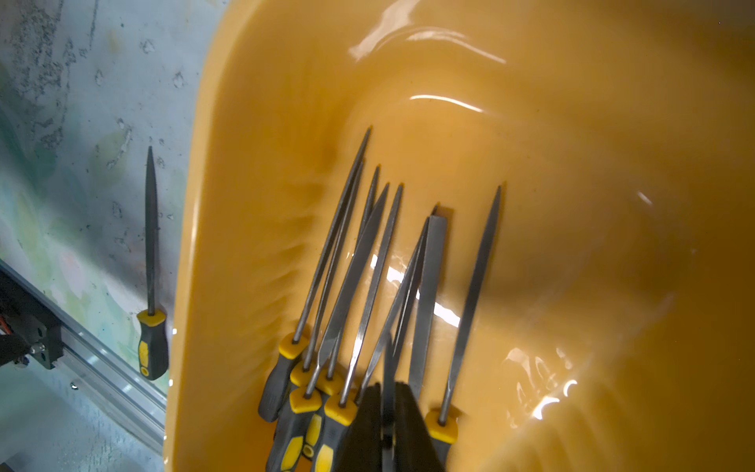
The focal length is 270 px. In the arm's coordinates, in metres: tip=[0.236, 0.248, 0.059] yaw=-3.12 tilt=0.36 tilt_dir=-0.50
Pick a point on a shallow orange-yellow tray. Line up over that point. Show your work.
Shallow orange-yellow tray: pixel (588, 102)
Spot straight below the gripper: (409, 327)
Gap right in the image ≈ 0.059 m
Gap up in the image ≈ 0.094 m
Image right, in the arm's axes = (cos(yaw), sin(yaw)) = (cos(-3.12), sin(-3.12)) = (-1.000, -0.022)
Image up, in the arm's axes = (-sin(yaw), cos(yaw)) = (0.022, -1.000)
Move = gap right * image right + gap up * image up = 0.059 * (-1.000, -0.022) + 0.094 * (0.022, -1.000) = (-0.057, -0.095) m
Target = tip + move = (0.236, 0.248) + (-0.057, -0.095) = (0.179, 0.153) m
Length of the move = sqrt((-0.057)^2 + (-0.095)^2) = 0.111 m
Lined up to begin with (within 0.02 m)? 0.111 >= 0.02, so no
